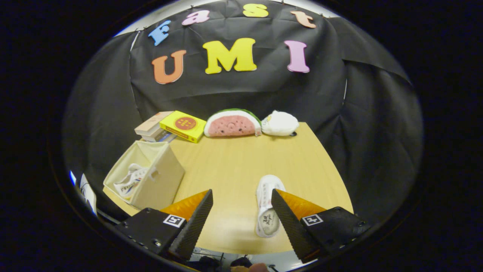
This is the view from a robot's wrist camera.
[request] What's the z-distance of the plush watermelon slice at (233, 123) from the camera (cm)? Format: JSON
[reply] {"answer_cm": 59.7}
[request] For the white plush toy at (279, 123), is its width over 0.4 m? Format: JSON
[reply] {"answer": false}
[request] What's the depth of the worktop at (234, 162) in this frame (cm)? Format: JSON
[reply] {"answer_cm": 48.4}
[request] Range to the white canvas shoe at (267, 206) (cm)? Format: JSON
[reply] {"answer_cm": 22.9}
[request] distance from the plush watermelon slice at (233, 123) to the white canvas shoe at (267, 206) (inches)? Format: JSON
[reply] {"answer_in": 18.2}
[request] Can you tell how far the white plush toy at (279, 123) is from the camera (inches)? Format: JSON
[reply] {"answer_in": 22.8}
